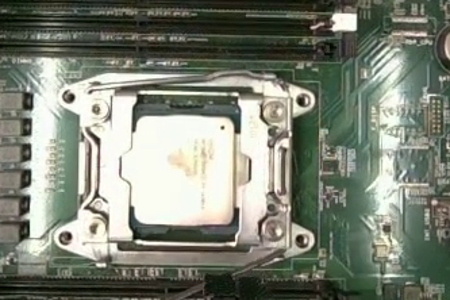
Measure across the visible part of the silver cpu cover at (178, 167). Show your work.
Actual size: about 8.2 cm
Edges: (80, 166), (289, 170)
Apparent size = sqrt((289 - 80)^2 + (170 - 166)^2) = 209 px
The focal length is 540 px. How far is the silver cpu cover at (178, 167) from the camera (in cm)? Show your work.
Distance = focal length * actual size / apparent size = 540 * 8.2 / 209 = 21.2 cm
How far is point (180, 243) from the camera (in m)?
0.21
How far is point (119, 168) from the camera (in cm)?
20.7
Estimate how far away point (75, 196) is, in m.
0.21
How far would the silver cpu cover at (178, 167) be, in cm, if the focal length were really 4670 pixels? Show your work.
Distance = focal length * actual size / apparent size = 4670 * 8.2 / 209 = 183.2 cm
